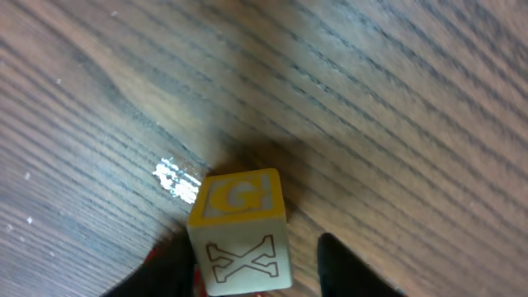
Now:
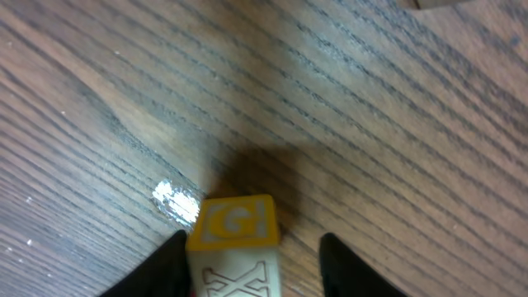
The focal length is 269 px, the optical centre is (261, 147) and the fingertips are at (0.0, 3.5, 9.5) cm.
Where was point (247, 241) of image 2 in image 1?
[252, 214]
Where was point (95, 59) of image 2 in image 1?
[90, 21]
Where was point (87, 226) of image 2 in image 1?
[89, 203]
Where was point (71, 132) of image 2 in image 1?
[68, 103]
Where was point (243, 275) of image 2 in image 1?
[250, 251]
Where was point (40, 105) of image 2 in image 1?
[33, 73]
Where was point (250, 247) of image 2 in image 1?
[256, 221]
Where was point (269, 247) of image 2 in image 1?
[276, 220]
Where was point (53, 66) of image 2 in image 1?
[43, 29]
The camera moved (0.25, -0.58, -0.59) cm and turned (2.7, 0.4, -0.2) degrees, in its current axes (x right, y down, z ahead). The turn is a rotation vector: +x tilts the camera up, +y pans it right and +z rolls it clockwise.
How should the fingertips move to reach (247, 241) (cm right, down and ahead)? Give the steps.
Same point in image 1: (252, 214)
Lens distortion: small
Without the rotation = (252, 214) rotated by (-2.7, -0.4, 0.2) degrees = (250, 228)
Shift in y = 228 − 241 = -13 px
Pixels from centre = 228 − 147 = 81 px
Depth = (focal length × move down − pixels from centre × move ahead) ÷ shift = (269 × (-0.58) − 81 × (-0.59)) ÷ (-13) = (-156.02 − (-47.79)) ÷ (-13) = -108.23 ÷ (-13) = 8.3 cm
Right of the camera = (x − centre x) × depth ÷ focal length = (247 − 261) × 8.3 ÷ 269 = -0.4 cm
Down from the camera = (y − centre y) × depth ÷ focal length = (241 − 147) × 8.3 ÷ 269 = 2.9 cm
From the fingertips = (right, down, depth) − fingertips = (-0.4, 2.9, 8.3) − (0.0, 3.5, 9.5) = (-0.4, -0.6, -1.2) cm
Between the fingers? yes
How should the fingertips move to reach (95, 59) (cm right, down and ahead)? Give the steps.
Same point in image 1: (90, 21)
Lens distortion: small
Without the rotation = (90, 21) rotated by (-2.7, -0.4, 0.2) degrees = (91, 35)
Shift in y = 35 − 59 = -24 px
Pixels from centre = 35 − 147 = -112 px
Depth = (focal length × move down − pixels from centre × move ahead) ÷ shift = (269 × (-0.58) − (-112) × (-0.59)) ÷ (-24) = (-156.02 − 66.08) ÷ (-24) = -222.1 ÷ (-24) = 9.3 cm
Right of the camera = (x − centre x) × depth ÷ focal length = (95 − 261) × 9.3 ÷ 269 = -5.7 cm
Down from the camera = (y − centre y) × depth ÷ focal length = (59 − 147) × 9.3 ÷ 269 = -3.0 cm
From the fingertips = (right, down, depth) − fingertips = (-5.7, -3.0, 9.3) − (0.0, 3.5, 9.5) = (-5.7, -6.5, -0.2) cm
Between the fingers? no
